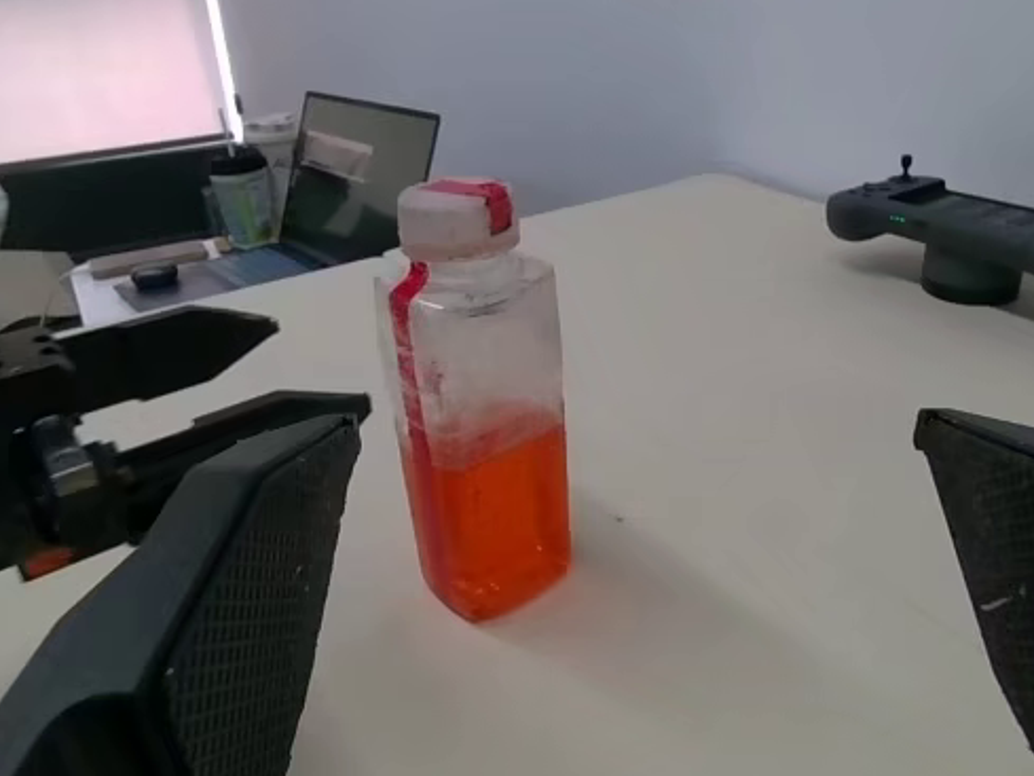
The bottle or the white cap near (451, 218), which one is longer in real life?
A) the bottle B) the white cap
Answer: A) the bottle
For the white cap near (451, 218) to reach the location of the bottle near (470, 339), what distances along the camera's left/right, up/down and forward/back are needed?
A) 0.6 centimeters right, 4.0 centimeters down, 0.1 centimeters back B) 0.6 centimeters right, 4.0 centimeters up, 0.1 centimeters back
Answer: A) 0.6 centimeters right, 4.0 centimeters down, 0.1 centimeters back
